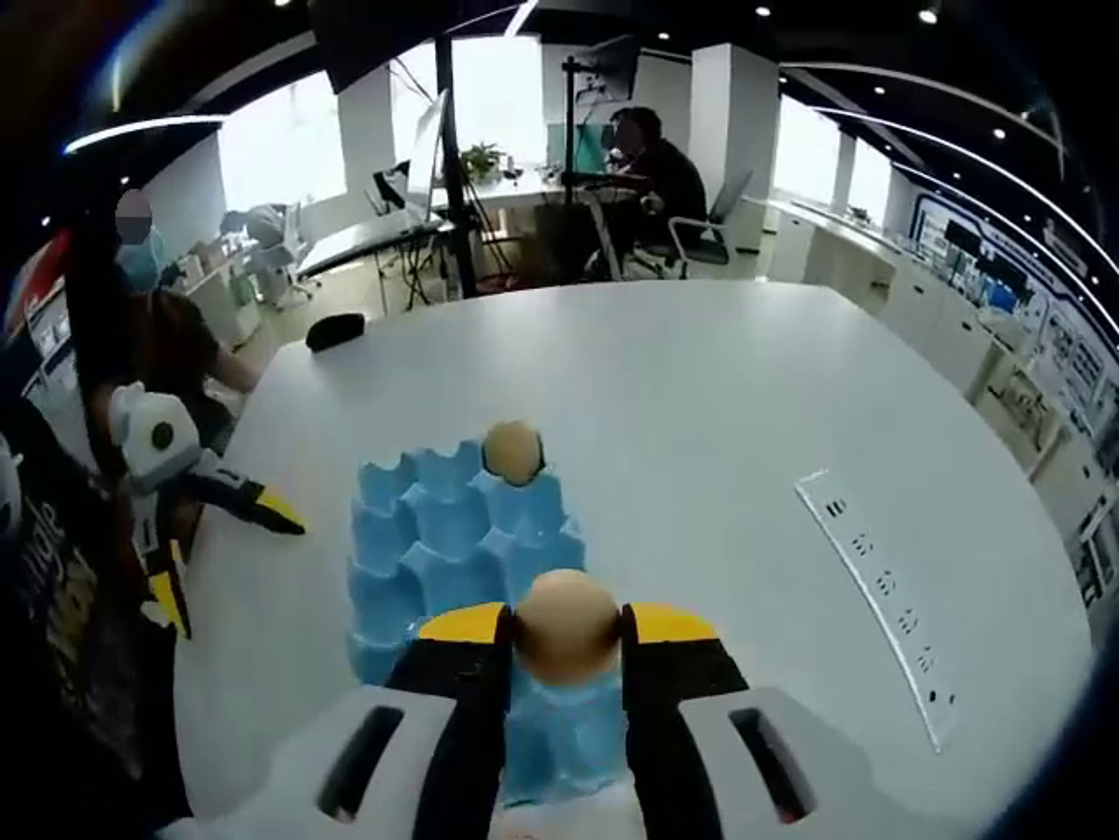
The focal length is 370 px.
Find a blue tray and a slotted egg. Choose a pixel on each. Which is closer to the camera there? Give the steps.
Blue tray: at (458, 543), depth ≈ 20.9 cm
Slotted egg: at (513, 452), depth ≈ 24.5 cm
Comparison: 20.9 < 24.5
Closer to the camera: blue tray
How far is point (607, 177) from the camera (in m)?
1.39
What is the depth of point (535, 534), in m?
0.22
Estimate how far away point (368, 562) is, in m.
0.19
